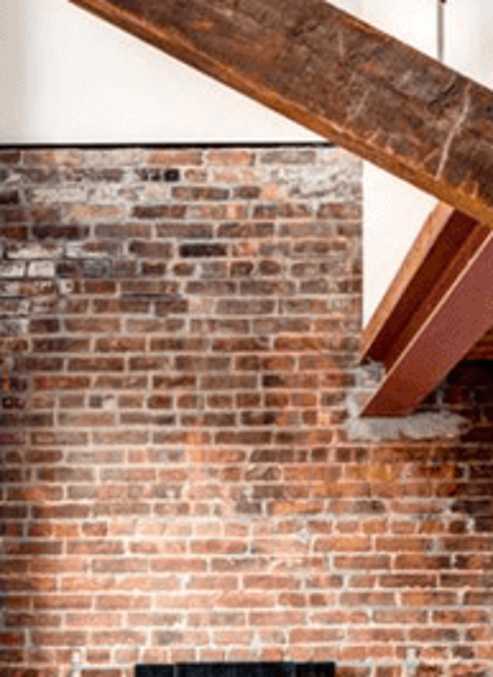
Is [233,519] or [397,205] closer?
[397,205]

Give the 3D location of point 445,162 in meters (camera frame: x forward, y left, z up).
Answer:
(3.83, -0.41, 0.36)

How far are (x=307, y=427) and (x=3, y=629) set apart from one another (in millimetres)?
1408

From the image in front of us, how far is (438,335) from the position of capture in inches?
218

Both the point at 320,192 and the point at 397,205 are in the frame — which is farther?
the point at 320,192

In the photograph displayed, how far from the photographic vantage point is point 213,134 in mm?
7311

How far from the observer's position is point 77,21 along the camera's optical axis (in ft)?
24.1

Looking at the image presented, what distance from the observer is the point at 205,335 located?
7.23 metres

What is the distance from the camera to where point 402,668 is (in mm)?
7086

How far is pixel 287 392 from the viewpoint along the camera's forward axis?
722 cm

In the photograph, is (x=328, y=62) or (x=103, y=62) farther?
(x=103, y=62)

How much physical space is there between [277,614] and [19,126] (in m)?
2.15

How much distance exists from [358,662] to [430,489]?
724 mm

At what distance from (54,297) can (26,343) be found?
0.21 m

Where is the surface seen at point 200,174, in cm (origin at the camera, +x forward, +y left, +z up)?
(728, 18, 64)

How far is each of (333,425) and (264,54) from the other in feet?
11.5

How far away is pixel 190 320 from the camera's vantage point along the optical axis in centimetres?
723

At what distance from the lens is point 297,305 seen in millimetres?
7258

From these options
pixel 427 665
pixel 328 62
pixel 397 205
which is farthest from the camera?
pixel 427 665

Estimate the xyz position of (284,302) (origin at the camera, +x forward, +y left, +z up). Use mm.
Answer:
(7257, -149, 139)

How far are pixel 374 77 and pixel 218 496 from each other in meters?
3.54

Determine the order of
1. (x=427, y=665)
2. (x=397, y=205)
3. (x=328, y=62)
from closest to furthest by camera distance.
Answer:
(x=328, y=62)
(x=397, y=205)
(x=427, y=665)

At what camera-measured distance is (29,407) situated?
717cm
